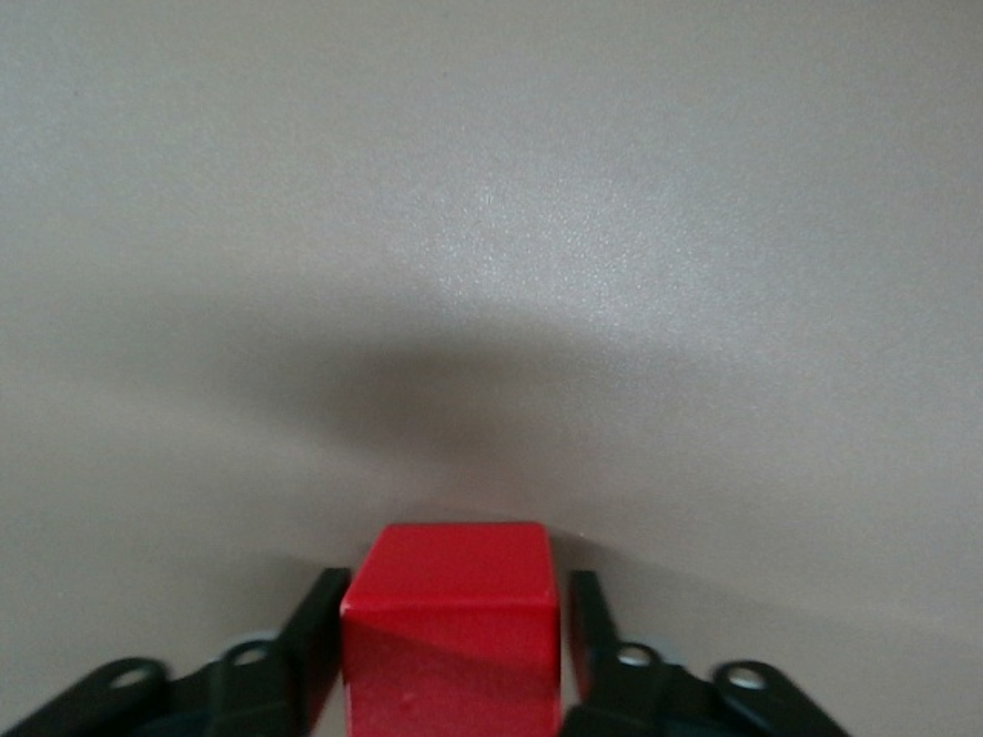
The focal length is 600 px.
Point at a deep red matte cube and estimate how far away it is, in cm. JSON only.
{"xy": [449, 607], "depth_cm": 12.5}
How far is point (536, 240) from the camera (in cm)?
16.0
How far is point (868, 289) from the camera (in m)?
0.161
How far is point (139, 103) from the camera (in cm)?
15.7
